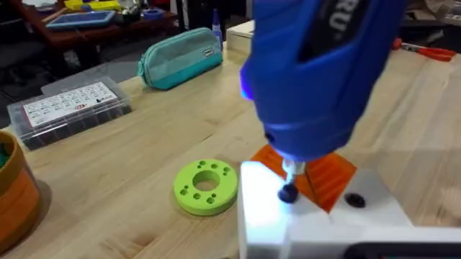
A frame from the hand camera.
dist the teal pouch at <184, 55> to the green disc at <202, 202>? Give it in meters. Approximately 0.416 meters.
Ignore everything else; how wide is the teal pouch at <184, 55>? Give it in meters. Probably around 0.102 meters.
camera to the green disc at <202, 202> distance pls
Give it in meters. Roughly 0.333 meters from the viewpoint.
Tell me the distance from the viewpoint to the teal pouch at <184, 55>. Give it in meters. Estimated at 0.635 meters.
